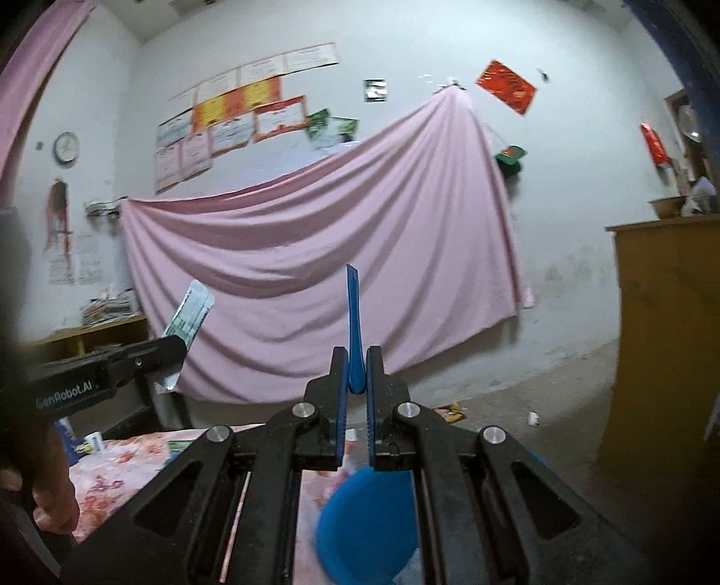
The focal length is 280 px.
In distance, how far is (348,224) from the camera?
1115 millimetres

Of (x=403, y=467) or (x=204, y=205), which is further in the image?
(x=204, y=205)

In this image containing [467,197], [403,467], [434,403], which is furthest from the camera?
[434,403]

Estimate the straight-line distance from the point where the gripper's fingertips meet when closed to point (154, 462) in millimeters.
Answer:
437

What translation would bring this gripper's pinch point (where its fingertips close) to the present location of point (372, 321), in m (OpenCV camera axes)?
(0.071, 0.105, 0.979)

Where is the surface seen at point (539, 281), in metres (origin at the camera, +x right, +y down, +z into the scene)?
(0.909, -0.024, 1.139)

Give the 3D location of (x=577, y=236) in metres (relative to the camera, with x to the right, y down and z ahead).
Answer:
(1.201, -0.269, 1.113)

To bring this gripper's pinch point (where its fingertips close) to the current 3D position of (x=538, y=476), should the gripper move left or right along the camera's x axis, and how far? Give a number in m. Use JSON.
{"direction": "right", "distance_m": 0.046}

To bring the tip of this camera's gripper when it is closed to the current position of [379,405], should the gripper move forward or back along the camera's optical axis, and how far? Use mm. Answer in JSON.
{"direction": "back", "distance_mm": 45}

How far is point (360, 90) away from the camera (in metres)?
1.13

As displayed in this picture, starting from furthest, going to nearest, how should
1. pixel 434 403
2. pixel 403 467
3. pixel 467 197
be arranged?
pixel 434 403, pixel 467 197, pixel 403 467

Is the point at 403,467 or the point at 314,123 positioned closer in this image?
the point at 403,467

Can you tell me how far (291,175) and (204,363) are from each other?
0.93 meters

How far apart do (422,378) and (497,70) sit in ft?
5.83

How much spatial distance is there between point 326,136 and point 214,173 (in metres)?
0.59

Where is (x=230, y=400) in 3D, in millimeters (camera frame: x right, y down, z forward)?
(-576, 524, 1107)

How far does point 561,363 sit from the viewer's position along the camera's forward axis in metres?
1.15

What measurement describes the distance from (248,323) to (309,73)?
4.314 ft

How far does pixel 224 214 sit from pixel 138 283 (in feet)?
1.94

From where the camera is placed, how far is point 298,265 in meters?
1.12

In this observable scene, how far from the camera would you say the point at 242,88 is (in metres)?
1.15

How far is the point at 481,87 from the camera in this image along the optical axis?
109.7cm

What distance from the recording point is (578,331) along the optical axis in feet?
3.75

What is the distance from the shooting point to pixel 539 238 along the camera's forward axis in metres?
1.13

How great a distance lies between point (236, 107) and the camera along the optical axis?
1.15 metres

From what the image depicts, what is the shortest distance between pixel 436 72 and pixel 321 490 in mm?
1708

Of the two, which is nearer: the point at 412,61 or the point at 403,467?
the point at 403,467
